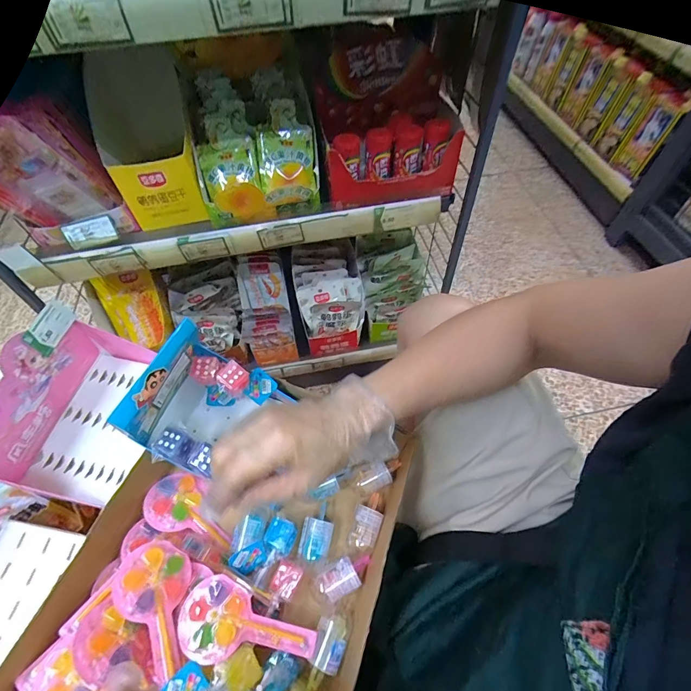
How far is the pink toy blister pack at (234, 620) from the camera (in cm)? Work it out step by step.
Edge pixels: (195, 585), (310, 659)
Physical span ≈ 12.8 cm
Span in the image = √((310 - 195)² + (659 - 585)²) = 137 px
Focal length ≈ 360 px
Distance = focal length × physical span / span in the image = 360 × 12.8 / 137 = 33.6 cm
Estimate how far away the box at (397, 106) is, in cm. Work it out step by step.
Edge pixels: (384, 26), (384, 204)
Physical span ≈ 23.5 cm
Span in the image = 204 - 26 = 178 px
Distance = focal length × physical span / span in the image = 360 × 23.5 / 178 = 47.5 cm
